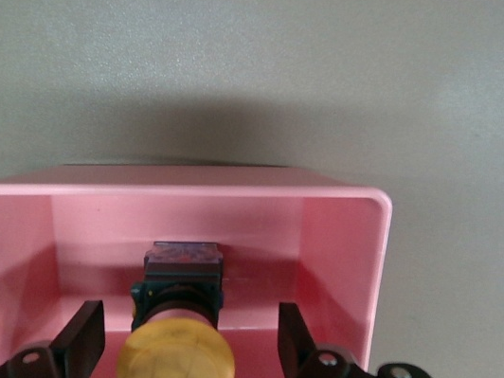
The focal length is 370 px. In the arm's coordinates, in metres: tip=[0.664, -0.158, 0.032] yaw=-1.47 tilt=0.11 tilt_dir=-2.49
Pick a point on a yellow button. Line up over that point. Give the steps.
Yellow button: pixel (176, 368)
Where the gripper would land: (194, 317)
Offset right in the image ≈ -0.006 m
Offset up in the image ≈ 0.013 m (measured in the arm's xy plane; from this camera angle, the point appears below the landing spot)
Image right, in the arm's axes = (cos(yaw), sin(yaw)) = (cos(-1.47), sin(-1.47)) = (0.101, -0.995)
Image up, in the arm's axes = (-sin(yaw), cos(yaw)) = (0.995, 0.101)
Move = offset right × image right + offset up × image up = -0.006 × (0.101, -0.995) + 0.013 × (0.995, 0.101) = (0.012, 0.007) m
Goal = tip + move = (0.664, -0.158) + (0.012, 0.007) = (0.676, -0.151) m
Length of the move = √(0.012² + 0.007²) = 0.014 m
Already lined up (within 0.02 m)? 0.014 < 0.02, so yes
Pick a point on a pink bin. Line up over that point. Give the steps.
Pink bin: pixel (159, 188)
Where the gripper would land: (194, 317)
Offset right in the image ≈ -0.009 m
Offset up in the image ≈ 0.068 m
Image right, in the arm's axes = (cos(yaw), sin(yaw)) = (cos(-1.47), sin(-1.47)) = (0.101, -0.995)
Image up, in the arm's axes = (-sin(yaw), cos(yaw)) = (0.995, 0.101)
Move = offset right × image right + offset up × image up = -0.009 × (0.101, -0.995) + 0.068 × (0.995, 0.101) = (0.067, 0.016) m
Goal = tip + move = (0.664, -0.158) + (0.067, 0.016) = (0.731, -0.142) m
Length of the move = √(0.067² + 0.016²) = 0.069 m
Already lined up (within 0.02 m)? 0.069 ≥ 0.02, so no
